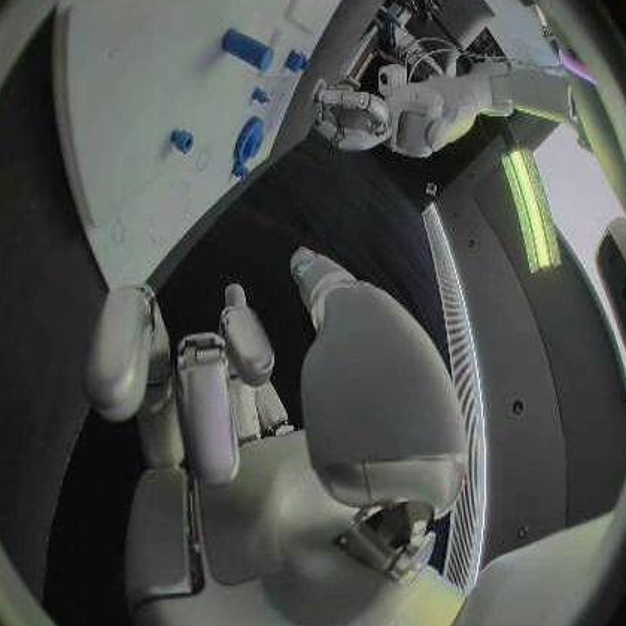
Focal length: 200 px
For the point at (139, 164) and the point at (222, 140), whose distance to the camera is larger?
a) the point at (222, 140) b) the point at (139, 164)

a)

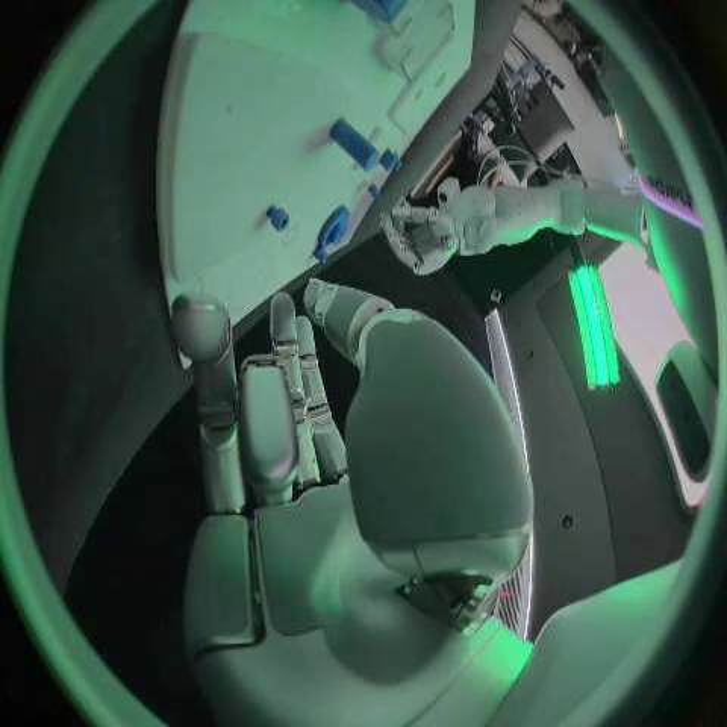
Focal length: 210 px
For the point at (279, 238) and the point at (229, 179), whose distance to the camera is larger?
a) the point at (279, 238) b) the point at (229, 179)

a)

